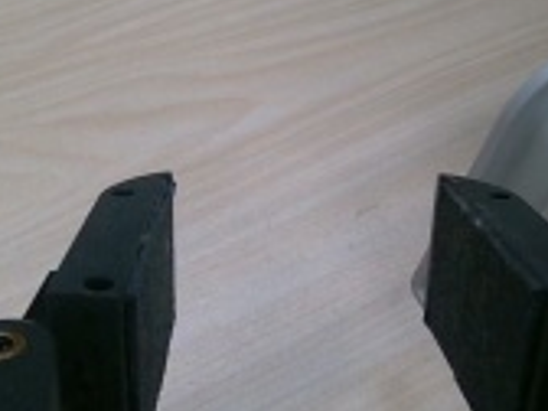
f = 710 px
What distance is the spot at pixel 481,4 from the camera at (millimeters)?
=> 302 millimeters
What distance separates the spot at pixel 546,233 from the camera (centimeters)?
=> 9.3 centimeters
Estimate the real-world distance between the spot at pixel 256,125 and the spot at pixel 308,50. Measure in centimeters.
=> 4.6 centimeters
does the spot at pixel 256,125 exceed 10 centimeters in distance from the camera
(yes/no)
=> yes
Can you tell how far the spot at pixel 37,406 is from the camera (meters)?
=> 0.065 meters
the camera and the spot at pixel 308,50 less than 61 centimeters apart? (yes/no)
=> yes
